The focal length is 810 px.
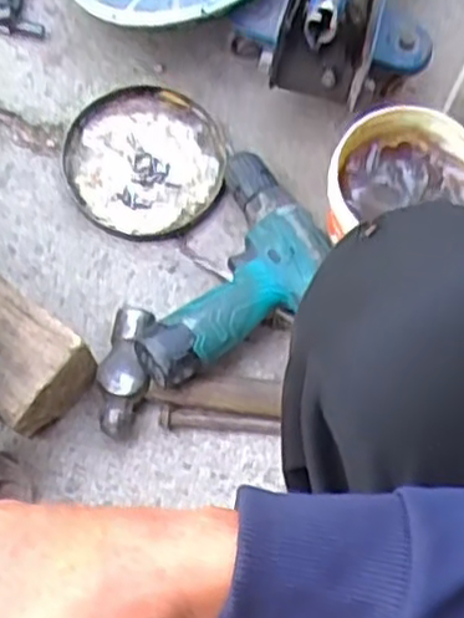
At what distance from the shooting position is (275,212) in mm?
704

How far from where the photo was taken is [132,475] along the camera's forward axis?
0.683m

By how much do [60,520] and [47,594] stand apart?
0.028 meters

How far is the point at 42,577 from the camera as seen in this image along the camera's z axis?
0.802 ft

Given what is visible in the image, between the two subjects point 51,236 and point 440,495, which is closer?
point 440,495

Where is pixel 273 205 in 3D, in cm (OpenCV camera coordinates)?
(3.5, -8.4, 71.1)

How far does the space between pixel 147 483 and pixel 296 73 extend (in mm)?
366

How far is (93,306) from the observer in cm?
73.1

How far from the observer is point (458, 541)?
25.6 centimetres

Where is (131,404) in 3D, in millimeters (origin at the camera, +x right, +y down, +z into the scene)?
(-83, 80, 672)

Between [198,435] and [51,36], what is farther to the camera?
[51,36]

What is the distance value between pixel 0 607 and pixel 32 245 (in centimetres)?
53.4

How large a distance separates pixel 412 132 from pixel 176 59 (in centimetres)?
23.4

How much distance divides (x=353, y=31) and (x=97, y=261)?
295 millimetres

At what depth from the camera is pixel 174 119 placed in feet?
2.573

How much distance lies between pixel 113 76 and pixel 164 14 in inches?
3.48

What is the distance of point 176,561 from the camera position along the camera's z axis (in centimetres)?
24.7

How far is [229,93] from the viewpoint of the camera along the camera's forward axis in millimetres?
785

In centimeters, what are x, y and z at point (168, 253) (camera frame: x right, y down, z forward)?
(-5.6, -4.7, 74.5)

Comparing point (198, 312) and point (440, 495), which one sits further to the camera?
point (198, 312)

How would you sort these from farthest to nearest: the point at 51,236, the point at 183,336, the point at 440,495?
the point at 51,236
the point at 183,336
the point at 440,495

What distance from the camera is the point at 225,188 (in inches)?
29.82

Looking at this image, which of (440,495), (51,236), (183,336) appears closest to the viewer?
(440,495)
